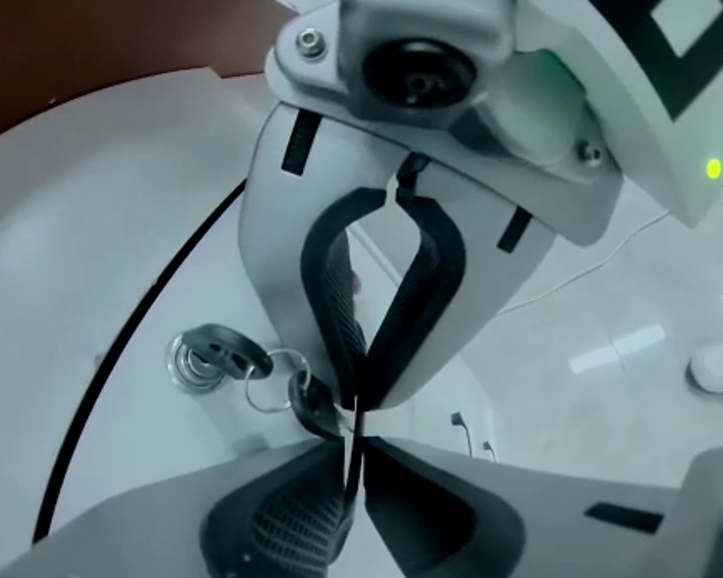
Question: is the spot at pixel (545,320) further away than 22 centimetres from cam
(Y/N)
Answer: Y

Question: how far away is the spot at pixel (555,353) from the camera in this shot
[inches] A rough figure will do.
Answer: 18

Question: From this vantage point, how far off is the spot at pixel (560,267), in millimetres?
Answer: 460

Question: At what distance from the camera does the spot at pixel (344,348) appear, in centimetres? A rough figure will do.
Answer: 12

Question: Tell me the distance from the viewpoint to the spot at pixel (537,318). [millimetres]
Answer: 467

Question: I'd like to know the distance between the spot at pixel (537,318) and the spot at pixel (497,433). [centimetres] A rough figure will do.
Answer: 26

